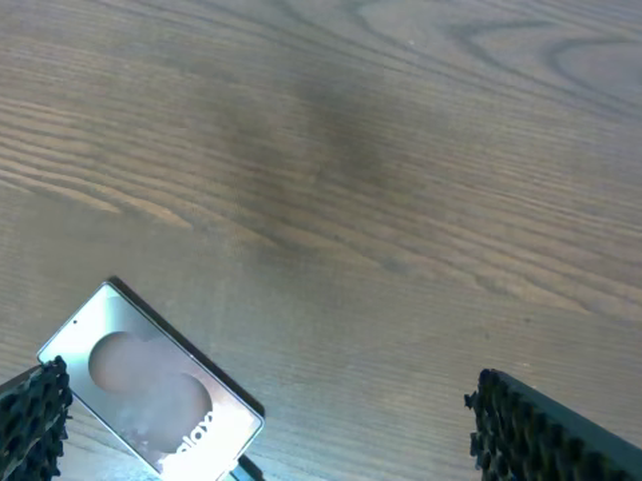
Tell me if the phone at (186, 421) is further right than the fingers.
no

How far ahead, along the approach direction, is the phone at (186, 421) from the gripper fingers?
156 millimeters

